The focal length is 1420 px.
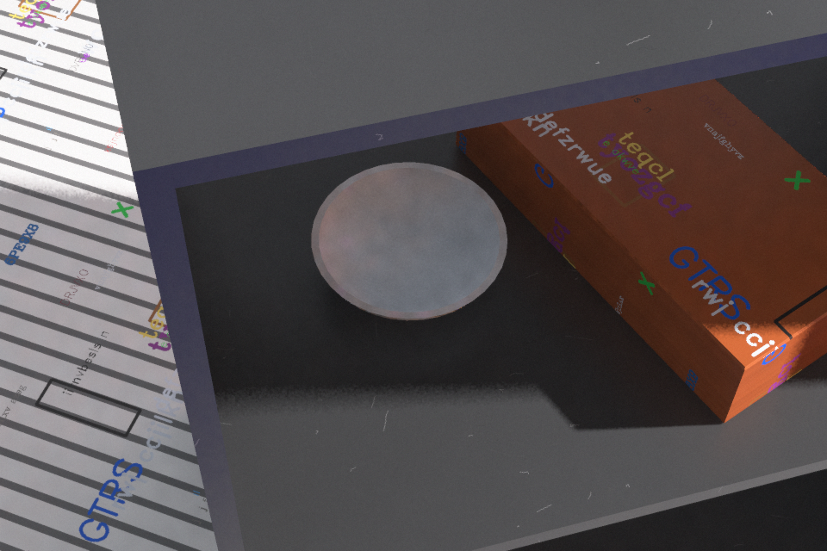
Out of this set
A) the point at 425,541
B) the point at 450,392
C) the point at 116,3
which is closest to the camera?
the point at 116,3

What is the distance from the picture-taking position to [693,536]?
2.510 ft

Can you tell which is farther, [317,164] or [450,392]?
[317,164]

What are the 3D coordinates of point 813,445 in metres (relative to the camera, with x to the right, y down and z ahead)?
(0.149, 0.063, 0.530)

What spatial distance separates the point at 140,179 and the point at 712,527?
1.776ft

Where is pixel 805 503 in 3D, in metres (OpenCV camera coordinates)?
(0.215, 0.125, 0.778)

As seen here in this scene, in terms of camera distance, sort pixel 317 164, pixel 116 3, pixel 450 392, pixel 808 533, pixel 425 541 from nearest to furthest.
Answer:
pixel 116 3, pixel 425 541, pixel 450 392, pixel 317 164, pixel 808 533

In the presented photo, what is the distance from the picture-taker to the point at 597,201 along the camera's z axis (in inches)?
21.50

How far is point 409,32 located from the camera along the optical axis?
322 mm

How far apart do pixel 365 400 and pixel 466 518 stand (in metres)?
0.061

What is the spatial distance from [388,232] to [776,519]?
1.049 ft

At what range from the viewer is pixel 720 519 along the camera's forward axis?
30.37 inches

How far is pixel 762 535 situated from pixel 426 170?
0.320 metres

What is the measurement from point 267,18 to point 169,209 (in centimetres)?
5.1

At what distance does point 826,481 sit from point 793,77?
0.257 m

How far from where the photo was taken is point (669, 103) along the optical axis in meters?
0.576

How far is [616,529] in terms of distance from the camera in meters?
0.767

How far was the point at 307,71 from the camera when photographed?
1.031ft

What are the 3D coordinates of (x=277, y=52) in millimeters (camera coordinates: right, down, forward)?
(-30, -50, 317)

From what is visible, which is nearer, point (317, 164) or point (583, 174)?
point (583, 174)

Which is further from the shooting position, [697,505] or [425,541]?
[697,505]

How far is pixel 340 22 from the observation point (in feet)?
1.060

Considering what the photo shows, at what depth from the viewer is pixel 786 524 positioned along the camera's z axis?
77.0cm
